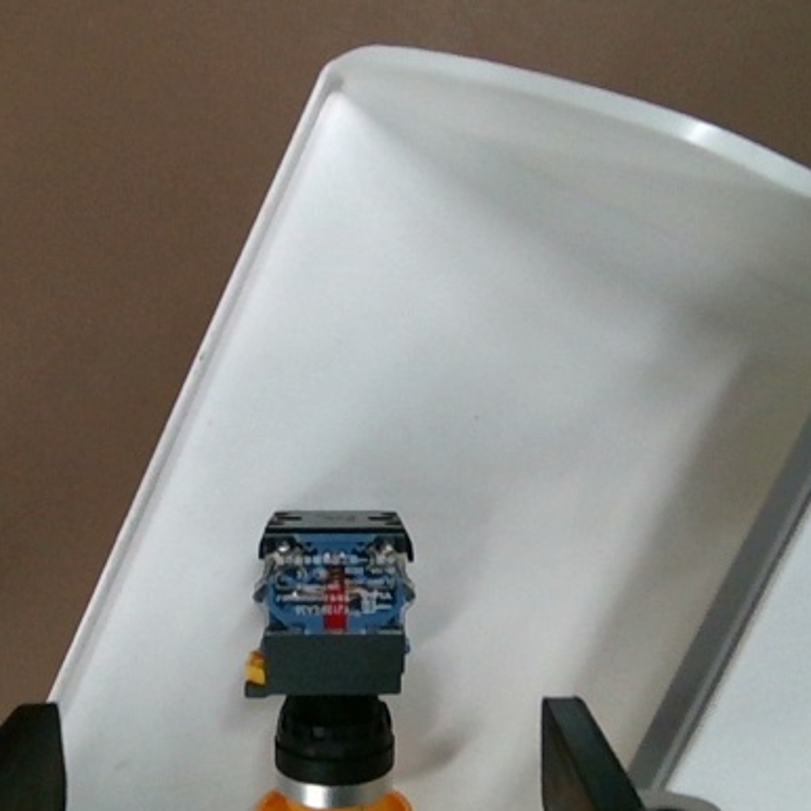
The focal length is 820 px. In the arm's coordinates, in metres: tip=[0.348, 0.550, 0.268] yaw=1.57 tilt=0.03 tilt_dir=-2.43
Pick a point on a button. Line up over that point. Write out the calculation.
Button: at (333, 639)
Going straight down, the gripper lands at: (311, 658)
Gap right in the image ≈ 0.005 m
Gap up in the image ≈ 0.005 m
Image right, in the arm's axes = (cos(yaw), sin(yaw)) = (cos(1.57), sin(1.57)) = (0.001, 1.000)
Image up, in the arm's axes = (-sin(yaw), cos(yaw)) = (-1.000, 0.001)
Move = gap right × image right + gap up × image up = 0.005 × (0.001, 1.000) + 0.005 × (-1.000, 0.001) = (-0.005, 0.005) m
Target = tip + move = (0.348, 0.550) + (-0.005, 0.005) = (0.343, 0.555) m
Length of the move = √((-0.005)² + 0.005²) = 0.007 m
Lined up to begin with (within 0.02 m)? 0.007 < 0.02, so yes
